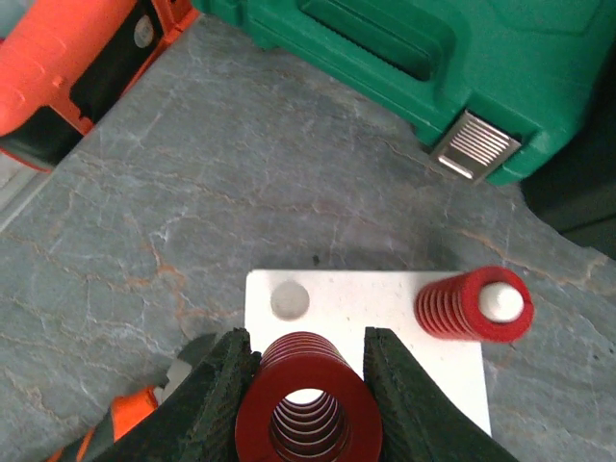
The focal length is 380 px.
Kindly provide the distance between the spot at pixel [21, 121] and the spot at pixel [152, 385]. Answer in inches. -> approx 6.2 inches
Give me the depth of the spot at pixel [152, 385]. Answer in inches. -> The depth is 7.3 inches.
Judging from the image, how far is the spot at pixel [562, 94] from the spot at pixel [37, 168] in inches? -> Close to 12.0 inches.
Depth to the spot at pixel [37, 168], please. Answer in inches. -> It's roughly 9.3 inches from the lens.
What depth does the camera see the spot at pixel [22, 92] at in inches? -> Maybe 7.8 inches.
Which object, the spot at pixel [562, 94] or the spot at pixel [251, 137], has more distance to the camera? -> The spot at pixel [251, 137] is further away.
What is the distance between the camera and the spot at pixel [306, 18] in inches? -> Somewhere near 8.1 inches.
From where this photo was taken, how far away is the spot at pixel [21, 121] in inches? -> Close to 7.9 inches.
